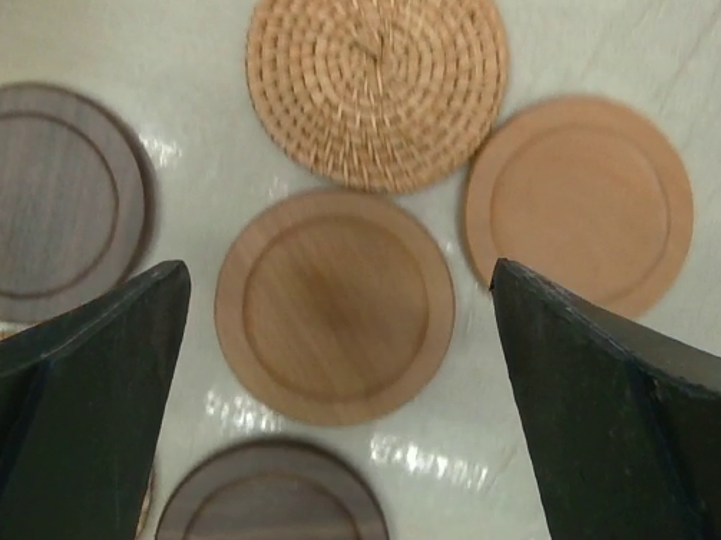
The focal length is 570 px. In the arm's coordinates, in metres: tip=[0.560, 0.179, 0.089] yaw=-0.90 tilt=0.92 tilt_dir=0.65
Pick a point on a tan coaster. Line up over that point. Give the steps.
Tan coaster: pixel (377, 37)
Where the gripper would land: (337, 260)
Gap right in the picture ≈ 0.015 m
Gap up in the picture ≈ 0.085 m
Picture right, in the arm's axes = (cos(yaw), sin(yaw)) = (cos(-0.90), sin(-0.90)) = (0.622, -0.783)
Picture up, in the arm's axes = (-sin(yaw), cos(yaw)) = (0.783, 0.622)
Move = gap right * picture right + gap up * picture up = 0.015 * (0.622, -0.783) + 0.085 * (0.783, 0.622) = (0.076, 0.041) m
Goal = tip + move = (0.560, 0.179) + (0.076, 0.041) = (0.636, 0.220) m
Length of the move = sqrt(0.076^2 + 0.041^2) = 0.086 m
Lined up before the move (within 0.02 m)? 0.086 >= 0.02, so no
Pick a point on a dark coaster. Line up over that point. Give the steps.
Dark coaster: pixel (26, 188)
Where the gripper would land: (337, 260)
Gap right in the picture ≈ -0.116 m
Gap up in the picture ≈ 0.027 m
Picture right, in the arm's axes = (cos(yaw), sin(yaw)) = (cos(-0.90), sin(-0.90)) = (0.622, -0.783)
Picture up, in the arm's axes = (-sin(yaw), cos(yaw)) = (0.783, 0.622)
Move = gap right * picture right + gap up * picture up = -0.116 * (0.622, -0.783) + 0.027 * (0.783, 0.622) = (-0.051, 0.108) m
Goal = tip + move = (0.560, 0.179) + (-0.051, 0.108) = (0.509, 0.287) m
Length of the move = sqrt((-0.051)^2 + 0.108^2) = 0.119 m
Lined up before the move (within 0.02 m)? 0.119 >= 0.02, so no
